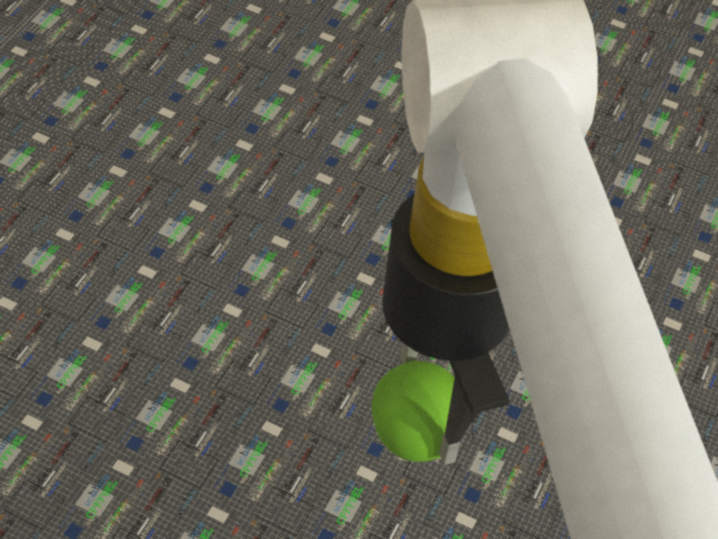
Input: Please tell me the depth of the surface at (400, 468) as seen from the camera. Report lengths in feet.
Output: ~5.9 ft.
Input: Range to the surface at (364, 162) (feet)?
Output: ~7.1 ft.
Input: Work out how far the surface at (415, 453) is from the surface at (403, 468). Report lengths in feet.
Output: ~3.4 ft.
